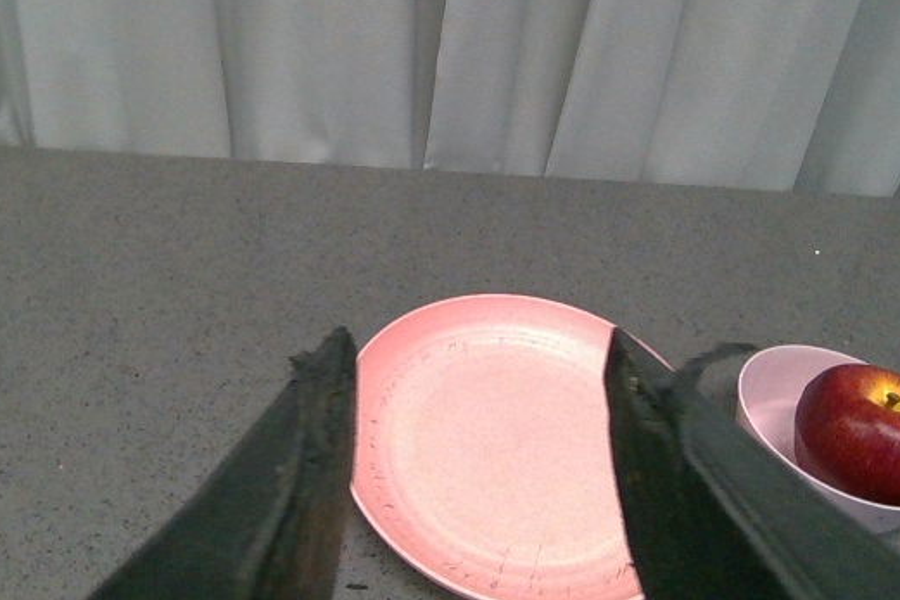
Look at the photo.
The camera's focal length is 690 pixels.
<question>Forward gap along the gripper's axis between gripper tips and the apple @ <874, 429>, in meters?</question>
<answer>about 0.188 m</answer>
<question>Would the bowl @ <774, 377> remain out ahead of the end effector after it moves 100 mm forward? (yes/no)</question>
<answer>yes</answer>
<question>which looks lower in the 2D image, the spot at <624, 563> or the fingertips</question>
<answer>the spot at <624, 563></answer>
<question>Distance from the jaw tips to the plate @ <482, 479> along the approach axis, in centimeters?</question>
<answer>about 19.5 cm</answer>
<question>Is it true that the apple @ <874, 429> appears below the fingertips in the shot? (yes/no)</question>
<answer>yes</answer>
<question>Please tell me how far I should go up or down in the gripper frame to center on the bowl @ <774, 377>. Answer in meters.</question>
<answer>0.255 m down</answer>
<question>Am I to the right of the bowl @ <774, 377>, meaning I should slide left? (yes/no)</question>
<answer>no</answer>
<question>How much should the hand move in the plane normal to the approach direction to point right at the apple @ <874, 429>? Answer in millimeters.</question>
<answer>247 mm to the right, 219 mm down</answer>
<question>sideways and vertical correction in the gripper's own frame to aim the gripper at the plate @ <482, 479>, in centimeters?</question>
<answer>3.5 cm to the right, 26.5 cm down</answer>
